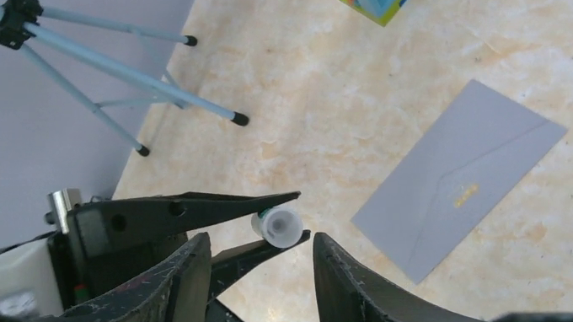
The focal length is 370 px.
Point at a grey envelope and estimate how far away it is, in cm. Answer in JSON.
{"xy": [483, 144], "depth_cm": 40.4}
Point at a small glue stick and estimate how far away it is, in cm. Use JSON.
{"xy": [277, 224], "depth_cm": 19.1}
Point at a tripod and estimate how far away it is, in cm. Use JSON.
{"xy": [14, 17], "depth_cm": 40.9}
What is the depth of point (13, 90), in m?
0.61
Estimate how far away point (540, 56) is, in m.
0.39
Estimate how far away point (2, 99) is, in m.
0.60
